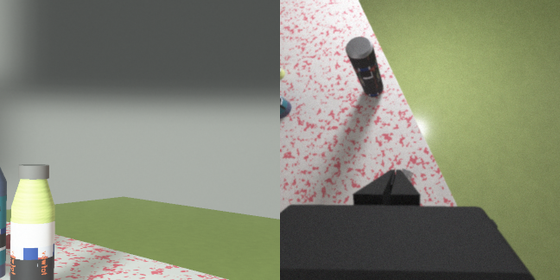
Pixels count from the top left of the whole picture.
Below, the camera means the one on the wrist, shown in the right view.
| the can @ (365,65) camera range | 30cm |
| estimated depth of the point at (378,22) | 147cm |
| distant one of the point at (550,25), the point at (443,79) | the point at (550,25) |
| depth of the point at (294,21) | 48cm |
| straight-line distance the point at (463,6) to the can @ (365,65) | 179cm |
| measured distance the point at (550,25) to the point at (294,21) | 198cm |
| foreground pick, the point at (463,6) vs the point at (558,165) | the point at (558,165) |
